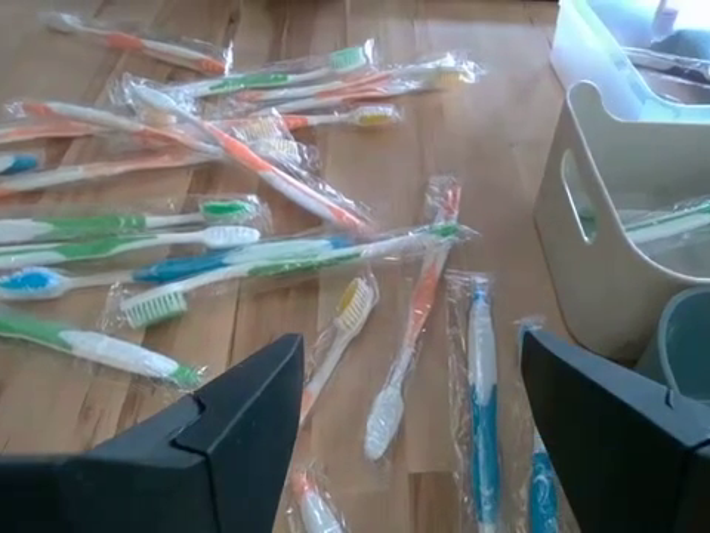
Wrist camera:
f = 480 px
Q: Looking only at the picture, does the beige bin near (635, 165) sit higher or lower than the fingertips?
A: Higher
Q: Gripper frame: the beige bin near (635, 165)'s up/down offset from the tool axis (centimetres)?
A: Up by 0.9 cm
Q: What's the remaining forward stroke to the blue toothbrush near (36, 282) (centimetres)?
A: Around 12.7 cm
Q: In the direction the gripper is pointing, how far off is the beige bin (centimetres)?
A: Around 21.4 cm
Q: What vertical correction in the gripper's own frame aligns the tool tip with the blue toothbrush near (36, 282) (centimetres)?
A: Down by 3.7 cm
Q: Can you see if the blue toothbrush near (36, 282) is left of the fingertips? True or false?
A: True
